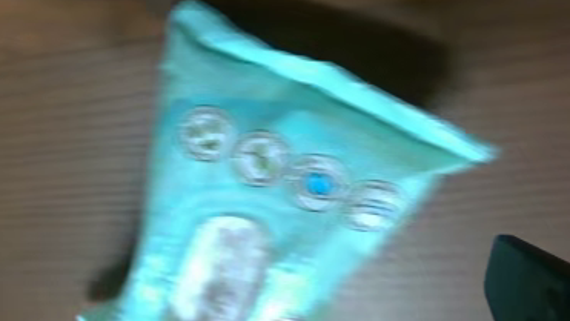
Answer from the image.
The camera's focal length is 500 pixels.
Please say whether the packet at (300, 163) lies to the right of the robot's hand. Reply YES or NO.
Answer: YES
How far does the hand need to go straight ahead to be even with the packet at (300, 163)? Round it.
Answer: Approximately 3 centimeters
